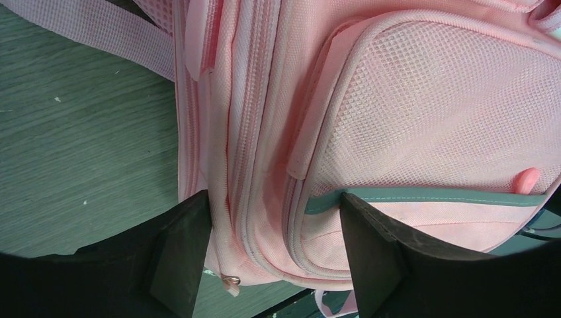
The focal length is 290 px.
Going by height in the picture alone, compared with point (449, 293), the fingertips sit higher.
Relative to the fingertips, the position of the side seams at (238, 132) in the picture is higher.
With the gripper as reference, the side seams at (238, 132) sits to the left.
